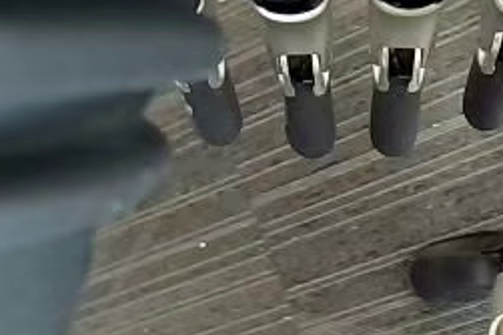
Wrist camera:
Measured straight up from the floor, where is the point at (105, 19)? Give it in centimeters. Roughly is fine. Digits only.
58

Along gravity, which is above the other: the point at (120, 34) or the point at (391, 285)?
point at (120, 34)

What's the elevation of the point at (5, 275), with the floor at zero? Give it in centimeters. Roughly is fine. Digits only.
59

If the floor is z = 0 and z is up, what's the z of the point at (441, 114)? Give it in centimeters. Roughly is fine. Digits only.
0

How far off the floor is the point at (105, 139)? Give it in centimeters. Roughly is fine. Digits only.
58

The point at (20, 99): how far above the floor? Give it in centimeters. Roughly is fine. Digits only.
59

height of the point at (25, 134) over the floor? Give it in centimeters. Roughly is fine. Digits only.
59

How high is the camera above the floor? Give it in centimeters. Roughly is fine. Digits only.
64

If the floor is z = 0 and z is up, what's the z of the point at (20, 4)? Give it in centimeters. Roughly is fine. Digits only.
59

